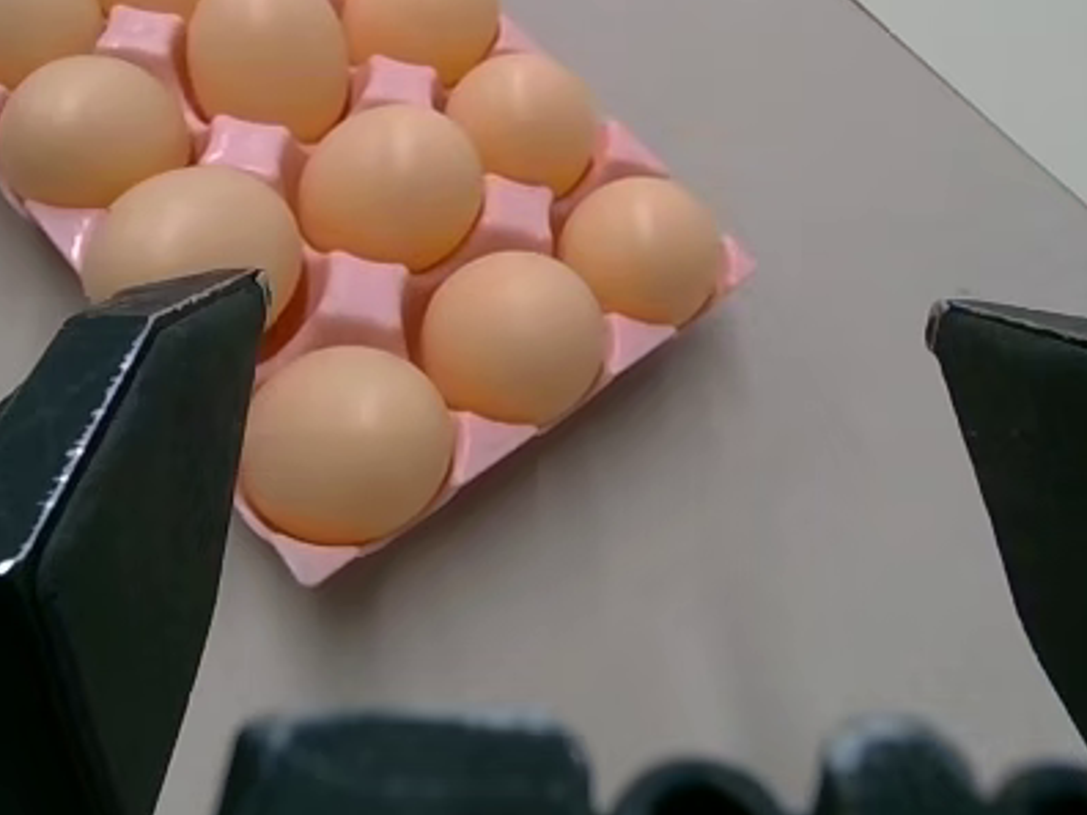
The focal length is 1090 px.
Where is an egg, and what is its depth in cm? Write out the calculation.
Location: (349, 443)
Edges: (335, 545), (360, 347)
Span in the image = √((360 − 335)² + (545 − 347)²) = 200 px
Actual span ≈ 3.8 cm
Distance = focal length × actual span ÷ span in the image = 1090 × 3.8 ÷ 200 = 20.7 cm
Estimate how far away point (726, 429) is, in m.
0.262
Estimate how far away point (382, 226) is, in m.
0.245
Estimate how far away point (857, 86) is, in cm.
37.0
